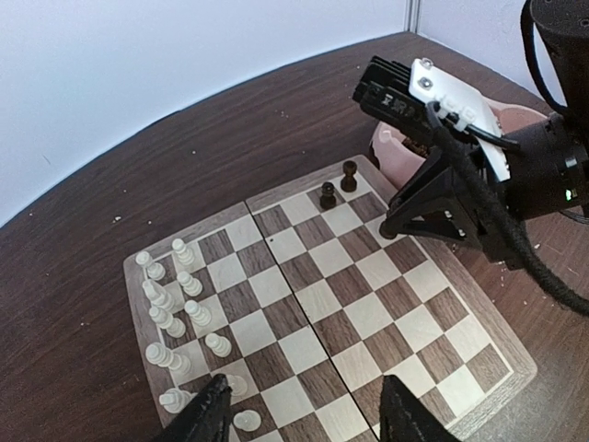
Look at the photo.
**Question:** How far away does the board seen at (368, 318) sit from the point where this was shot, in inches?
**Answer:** The board seen at (368, 318) appears at a camera distance of 9.2 in.

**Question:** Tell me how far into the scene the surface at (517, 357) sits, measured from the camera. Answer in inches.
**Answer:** The photo places the surface at (517, 357) at a depth of 7.8 in.

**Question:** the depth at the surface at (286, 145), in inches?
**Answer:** The camera is separated from the surface at (286, 145) by 15.6 in.

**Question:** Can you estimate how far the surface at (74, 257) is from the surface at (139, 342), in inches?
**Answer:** The actual distance between the surface at (139, 342) and the surface at (74, 257) is close to 7.2 in.

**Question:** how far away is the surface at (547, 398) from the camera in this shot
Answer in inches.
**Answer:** The range from the camera to the surface at (547, 398) is 7.5 in.

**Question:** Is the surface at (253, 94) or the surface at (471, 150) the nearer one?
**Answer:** Weighing the surface at (253, 94) against the surface at (471, 150) for camera distance, the nearer is the surface at (471, 150).

